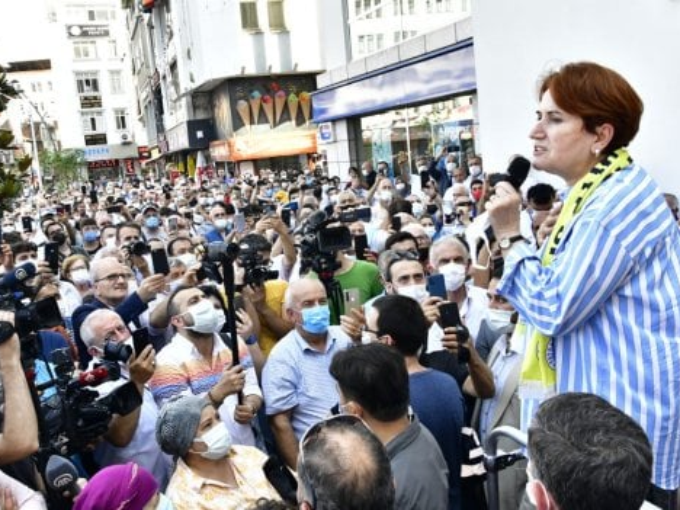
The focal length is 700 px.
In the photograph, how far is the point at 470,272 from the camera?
5274 mm

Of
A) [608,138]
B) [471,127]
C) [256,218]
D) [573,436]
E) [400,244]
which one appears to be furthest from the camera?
[471,127]

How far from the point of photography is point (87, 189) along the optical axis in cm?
3446

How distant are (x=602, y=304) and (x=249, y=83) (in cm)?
3615

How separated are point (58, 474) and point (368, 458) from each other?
128 centimetres

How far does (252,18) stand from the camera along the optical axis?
34.4 metres

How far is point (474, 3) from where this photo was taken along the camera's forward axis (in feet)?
37.4

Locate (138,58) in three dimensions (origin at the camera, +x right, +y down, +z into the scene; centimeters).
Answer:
(-1893, -1845, 6479)

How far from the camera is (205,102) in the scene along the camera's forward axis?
41605mm

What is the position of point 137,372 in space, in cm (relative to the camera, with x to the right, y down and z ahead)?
(-103, 60, 349)

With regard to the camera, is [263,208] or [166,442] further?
[263,208]

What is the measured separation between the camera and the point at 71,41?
6753 cm

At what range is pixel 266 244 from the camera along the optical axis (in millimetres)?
6635

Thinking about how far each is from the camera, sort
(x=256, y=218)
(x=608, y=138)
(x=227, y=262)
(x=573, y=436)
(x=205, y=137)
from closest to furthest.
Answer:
1. (x=573, y=436)
2. (x=608, y=138)
3. (x=227, y=262)
4. (x=256, y=218)
5. (x=205, y=137)

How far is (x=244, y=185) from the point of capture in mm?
19844

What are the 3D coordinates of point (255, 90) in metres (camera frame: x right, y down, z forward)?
(-4.44, -8.54, 36.25)

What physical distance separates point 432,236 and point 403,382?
5299mm

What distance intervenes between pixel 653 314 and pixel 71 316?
448cm

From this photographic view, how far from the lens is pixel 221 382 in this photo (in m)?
3.50

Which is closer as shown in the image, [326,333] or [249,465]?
[249,465]

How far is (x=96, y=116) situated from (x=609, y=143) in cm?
7208

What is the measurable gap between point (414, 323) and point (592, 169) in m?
1.59

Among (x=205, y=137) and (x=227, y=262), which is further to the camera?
(x=205, y=137)
